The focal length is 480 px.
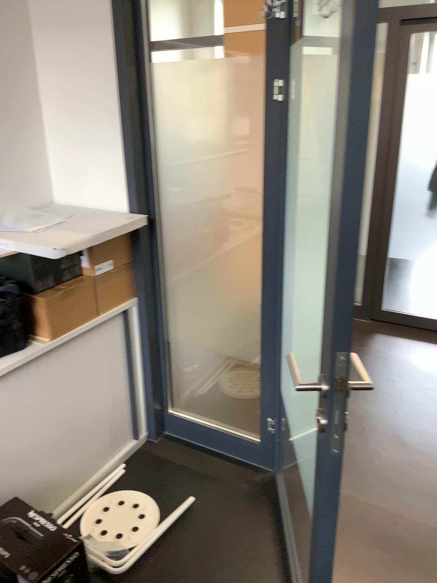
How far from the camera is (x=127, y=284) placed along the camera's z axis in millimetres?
2148

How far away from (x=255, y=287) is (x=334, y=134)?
1.22 m

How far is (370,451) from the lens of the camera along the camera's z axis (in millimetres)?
2324

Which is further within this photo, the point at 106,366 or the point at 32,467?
the point at 106,366

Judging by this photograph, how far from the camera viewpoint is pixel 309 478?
1526 millimetres

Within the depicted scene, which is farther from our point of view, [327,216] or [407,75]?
[407,75]

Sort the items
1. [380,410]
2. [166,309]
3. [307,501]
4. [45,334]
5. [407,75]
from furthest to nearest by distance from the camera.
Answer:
[407,75] > [380,410] > [166,309] > [307,501] > [45,334]

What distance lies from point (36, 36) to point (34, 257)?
3.17ft

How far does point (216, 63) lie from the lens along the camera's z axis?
179cm

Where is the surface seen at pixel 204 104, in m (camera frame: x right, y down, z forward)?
(-0.05, -0.70, 1.87)

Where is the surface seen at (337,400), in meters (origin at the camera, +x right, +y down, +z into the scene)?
(0.25, 0.24, 1.01)

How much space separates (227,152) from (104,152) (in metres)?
0.54

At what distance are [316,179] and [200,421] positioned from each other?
1.31 m

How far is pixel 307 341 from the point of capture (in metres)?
1.08

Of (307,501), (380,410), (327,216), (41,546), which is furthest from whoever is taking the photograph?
(380,410)

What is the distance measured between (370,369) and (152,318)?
151cm

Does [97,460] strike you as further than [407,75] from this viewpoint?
No

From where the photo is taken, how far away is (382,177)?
11.2ft

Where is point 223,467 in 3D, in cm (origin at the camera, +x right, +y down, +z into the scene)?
(3, 85, 226)

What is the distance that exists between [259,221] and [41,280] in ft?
2.81

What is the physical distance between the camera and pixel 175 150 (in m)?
2.01

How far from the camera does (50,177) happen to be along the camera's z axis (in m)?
2.23

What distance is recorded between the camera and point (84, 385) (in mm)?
2025
